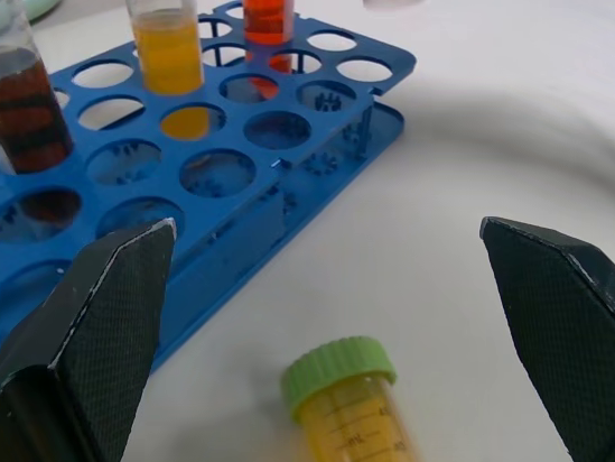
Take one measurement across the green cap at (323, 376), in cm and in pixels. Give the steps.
Real size ≈ 3.5 cm
Edges: (283, 392), (385, 353)
Size in pixels = √((385 − 283)² + (392 − 353)²) = 109 px
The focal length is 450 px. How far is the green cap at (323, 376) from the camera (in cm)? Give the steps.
Distance = focal length × real size / size in pixels = 450 × 3.5 / 109 = 14.4 cm
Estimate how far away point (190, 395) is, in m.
0.152
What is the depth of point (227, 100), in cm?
21.0
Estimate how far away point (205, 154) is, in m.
0.182
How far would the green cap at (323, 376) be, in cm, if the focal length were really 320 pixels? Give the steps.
Distance = focal length × real size / size in pixels = 320 × 3.5 / 109 = 10.3 cm
